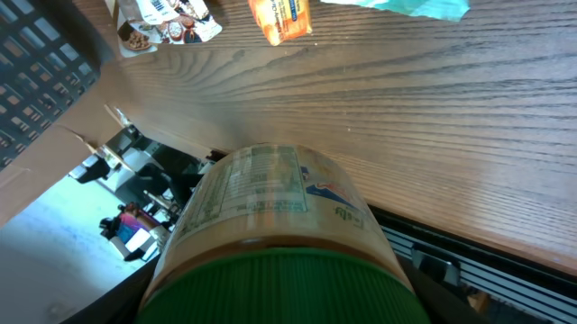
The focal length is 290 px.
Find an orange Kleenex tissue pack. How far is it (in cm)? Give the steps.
Pixel: (281, 14)
Edges: (257, 22), (310, 22)
Size in pixels = 310 - 257 = 53 px
Real size ≈ 2.8 cm
Distance from the camera = focal length × real size / size in pixels = 290 × 2.8 / 53 = 15.3 cm
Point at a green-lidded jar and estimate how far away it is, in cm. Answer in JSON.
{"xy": [277, 284], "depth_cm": 5.4}
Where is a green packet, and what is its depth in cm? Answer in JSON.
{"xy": [445, 13], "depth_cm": 12.6}
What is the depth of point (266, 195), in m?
0.075
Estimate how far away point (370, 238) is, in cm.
7.1
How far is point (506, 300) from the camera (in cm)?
27.6
